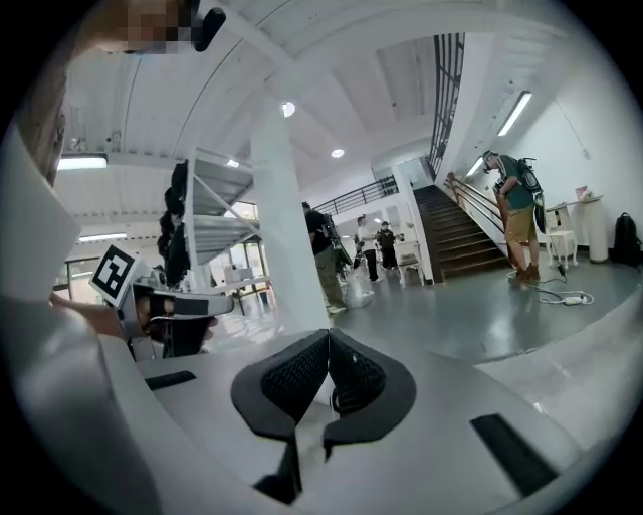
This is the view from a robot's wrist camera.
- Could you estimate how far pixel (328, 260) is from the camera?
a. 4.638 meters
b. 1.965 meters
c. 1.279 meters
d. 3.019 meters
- b. 1.965 meters
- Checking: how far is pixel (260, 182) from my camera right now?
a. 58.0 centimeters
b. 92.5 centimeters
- b. 92.5 centimeters
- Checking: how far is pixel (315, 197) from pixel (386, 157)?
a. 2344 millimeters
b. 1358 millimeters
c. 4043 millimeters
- c. 4043 millimeters
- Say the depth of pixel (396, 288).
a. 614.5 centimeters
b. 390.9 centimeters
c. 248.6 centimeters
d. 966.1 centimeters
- c. 248.6 centimeters
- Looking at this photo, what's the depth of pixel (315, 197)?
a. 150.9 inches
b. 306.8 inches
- b. 306.8 inches
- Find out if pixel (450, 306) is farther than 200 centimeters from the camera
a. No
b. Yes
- a. No
